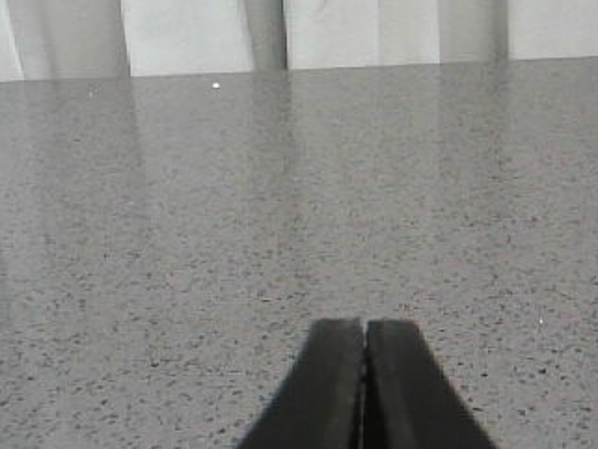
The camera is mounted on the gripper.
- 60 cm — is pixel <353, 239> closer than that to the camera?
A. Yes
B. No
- A
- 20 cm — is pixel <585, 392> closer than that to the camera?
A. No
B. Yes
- A
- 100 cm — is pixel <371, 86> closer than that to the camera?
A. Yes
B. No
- A
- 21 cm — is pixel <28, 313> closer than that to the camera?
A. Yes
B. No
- B
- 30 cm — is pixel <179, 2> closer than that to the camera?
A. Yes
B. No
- B
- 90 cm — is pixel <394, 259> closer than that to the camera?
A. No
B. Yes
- B
